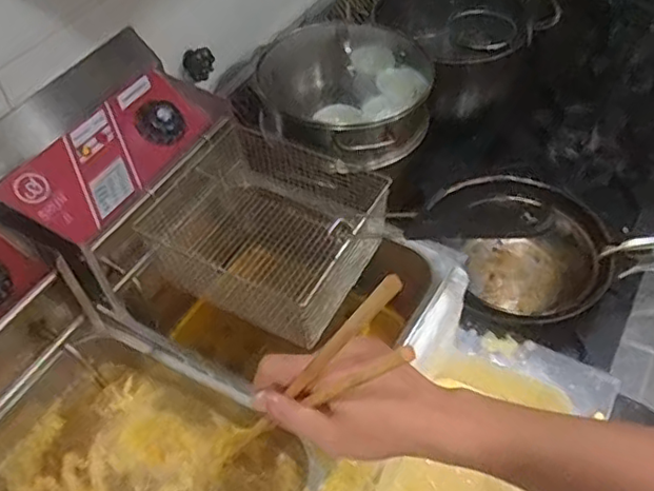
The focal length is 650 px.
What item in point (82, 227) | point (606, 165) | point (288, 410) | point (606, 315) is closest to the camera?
point (288, 410)

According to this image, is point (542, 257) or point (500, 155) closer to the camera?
point (542, 257)

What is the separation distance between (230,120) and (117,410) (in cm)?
35.2

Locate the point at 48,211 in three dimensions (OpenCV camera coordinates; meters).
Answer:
(-0.290, -0.036, 0.673)

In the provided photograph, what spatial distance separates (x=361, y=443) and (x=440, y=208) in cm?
61.3

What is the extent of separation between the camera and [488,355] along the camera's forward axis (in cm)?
85.4

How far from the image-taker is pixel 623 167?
1.17 meters

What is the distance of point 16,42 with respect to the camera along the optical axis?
0.71 metres

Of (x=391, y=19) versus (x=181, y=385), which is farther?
(x=391, y=19)

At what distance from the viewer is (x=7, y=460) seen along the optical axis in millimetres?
660

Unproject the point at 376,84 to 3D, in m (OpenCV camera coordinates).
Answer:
(0.075, -0.243, 0.977)

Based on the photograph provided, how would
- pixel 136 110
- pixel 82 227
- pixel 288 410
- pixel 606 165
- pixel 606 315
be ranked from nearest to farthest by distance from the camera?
pixel 288 410 < pixel 82 227 < pixel 136 110 < pixel 606 315 < pixel 606 165

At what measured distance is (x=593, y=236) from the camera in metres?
0.96

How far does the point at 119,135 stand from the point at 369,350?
1.413 feet

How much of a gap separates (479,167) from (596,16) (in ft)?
1.54

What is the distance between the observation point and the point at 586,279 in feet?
3.02

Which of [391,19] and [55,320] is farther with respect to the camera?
[391,19]

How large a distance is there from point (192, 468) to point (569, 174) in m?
0.89

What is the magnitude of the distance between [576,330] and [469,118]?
48.2cm

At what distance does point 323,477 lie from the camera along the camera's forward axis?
57.0 centimetres

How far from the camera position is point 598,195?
120.6cm

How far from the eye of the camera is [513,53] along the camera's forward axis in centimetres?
113.8

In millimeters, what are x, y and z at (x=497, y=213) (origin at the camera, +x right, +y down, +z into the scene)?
(258, -49, 975)
